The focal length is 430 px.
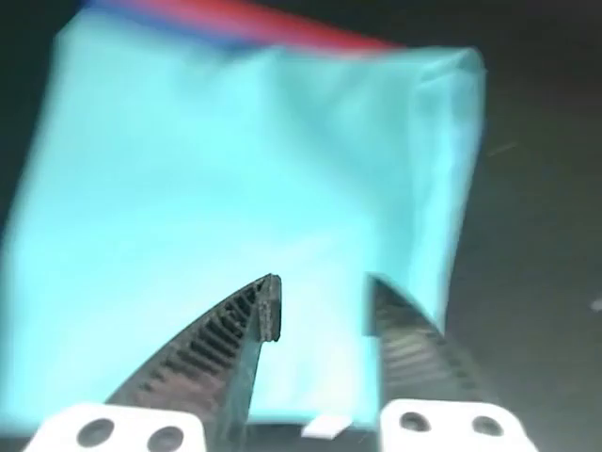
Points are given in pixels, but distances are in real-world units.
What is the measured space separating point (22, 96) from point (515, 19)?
290mm

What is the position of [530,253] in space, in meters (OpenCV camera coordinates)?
(0.141, 0.020, 0.260)

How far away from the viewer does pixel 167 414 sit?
7.6cm

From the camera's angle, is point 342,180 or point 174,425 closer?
point 174,425

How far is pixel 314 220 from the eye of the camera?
0.225 metres

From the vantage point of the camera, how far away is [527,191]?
26.3 cm

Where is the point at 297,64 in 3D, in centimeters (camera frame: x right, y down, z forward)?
(0.1, -8.5, 23.4)

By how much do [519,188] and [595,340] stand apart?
104 mm

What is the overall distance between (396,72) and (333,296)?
0.432ft

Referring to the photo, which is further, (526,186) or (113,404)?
(526,186)

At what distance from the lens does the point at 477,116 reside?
261mm

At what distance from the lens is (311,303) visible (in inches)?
8.68

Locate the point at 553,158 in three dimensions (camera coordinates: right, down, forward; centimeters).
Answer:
(16.1, -3.8, 26.8)

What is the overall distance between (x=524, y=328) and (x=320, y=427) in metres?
0.134

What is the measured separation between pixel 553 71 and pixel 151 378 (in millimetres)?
298

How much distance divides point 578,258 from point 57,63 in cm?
31.6

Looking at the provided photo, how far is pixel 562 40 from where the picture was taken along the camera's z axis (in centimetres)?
27.8

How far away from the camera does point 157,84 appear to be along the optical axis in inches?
8.55

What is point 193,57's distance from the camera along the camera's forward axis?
222 millimetres

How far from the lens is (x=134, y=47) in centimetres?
21.7

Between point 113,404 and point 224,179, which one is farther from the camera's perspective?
point 224,179
